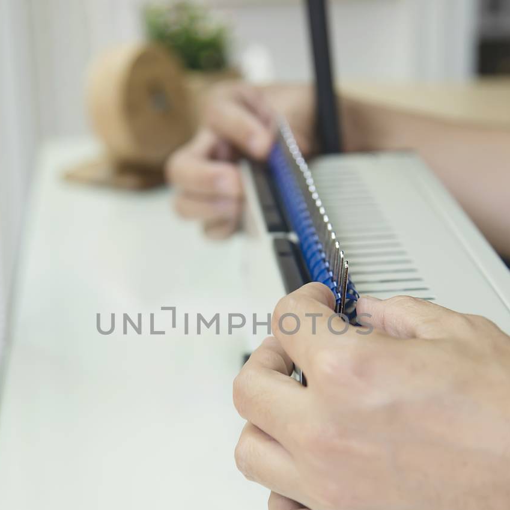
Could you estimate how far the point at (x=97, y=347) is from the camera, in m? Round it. 0.77
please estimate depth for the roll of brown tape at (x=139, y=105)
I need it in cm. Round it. 106
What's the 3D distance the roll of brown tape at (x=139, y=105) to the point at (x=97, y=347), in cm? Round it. 34
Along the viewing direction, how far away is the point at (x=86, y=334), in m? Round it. 0.79
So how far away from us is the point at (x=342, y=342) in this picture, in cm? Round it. 52
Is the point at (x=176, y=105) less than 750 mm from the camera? no
